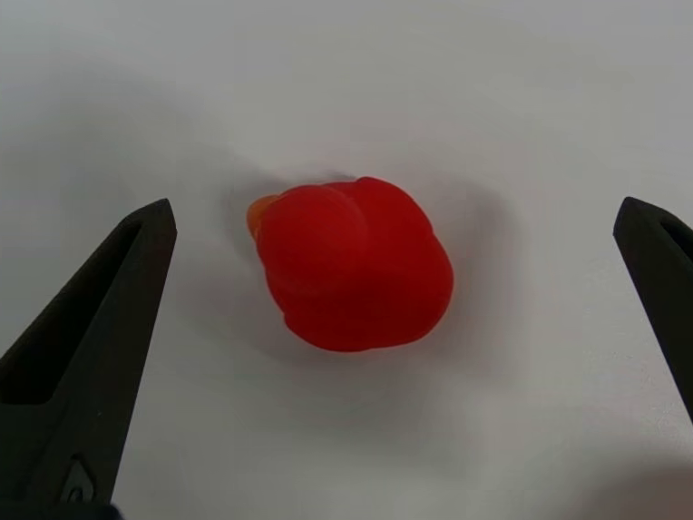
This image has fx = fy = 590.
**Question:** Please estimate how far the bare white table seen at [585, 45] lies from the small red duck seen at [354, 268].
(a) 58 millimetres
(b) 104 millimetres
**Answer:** b

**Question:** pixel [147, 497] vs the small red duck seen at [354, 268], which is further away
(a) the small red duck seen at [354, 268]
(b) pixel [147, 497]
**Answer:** b

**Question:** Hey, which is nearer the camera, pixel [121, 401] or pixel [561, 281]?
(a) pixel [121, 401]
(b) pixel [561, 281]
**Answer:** a

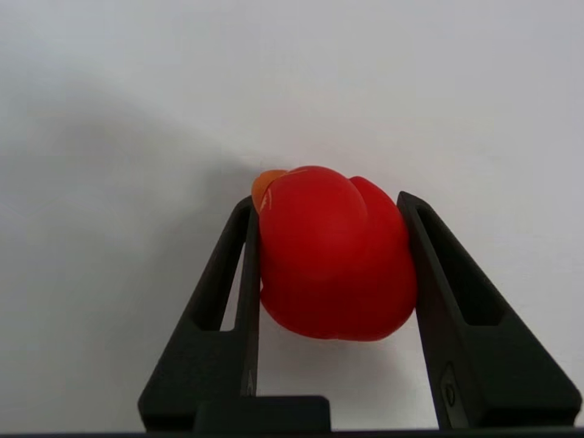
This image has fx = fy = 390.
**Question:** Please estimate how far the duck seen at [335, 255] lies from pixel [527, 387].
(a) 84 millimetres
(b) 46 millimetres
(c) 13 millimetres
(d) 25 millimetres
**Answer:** b

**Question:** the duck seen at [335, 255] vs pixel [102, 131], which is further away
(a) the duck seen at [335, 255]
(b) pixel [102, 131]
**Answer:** b

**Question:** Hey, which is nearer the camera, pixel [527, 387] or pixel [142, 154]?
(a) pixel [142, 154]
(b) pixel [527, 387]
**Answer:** b

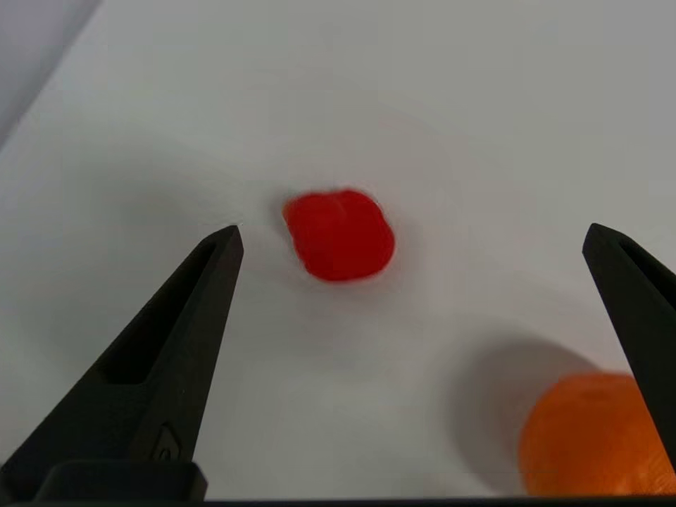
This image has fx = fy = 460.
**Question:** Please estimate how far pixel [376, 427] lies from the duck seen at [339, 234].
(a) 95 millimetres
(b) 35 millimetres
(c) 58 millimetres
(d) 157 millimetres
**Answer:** a

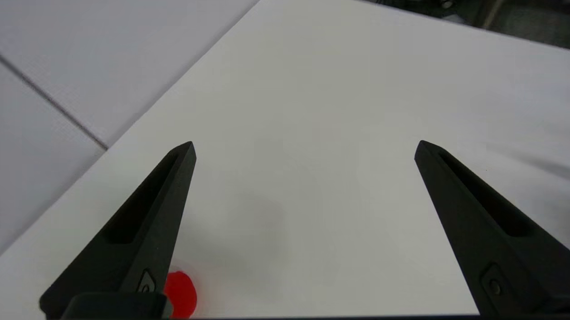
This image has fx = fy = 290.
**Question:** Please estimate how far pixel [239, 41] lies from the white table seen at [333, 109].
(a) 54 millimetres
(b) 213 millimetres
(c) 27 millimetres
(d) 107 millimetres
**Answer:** b

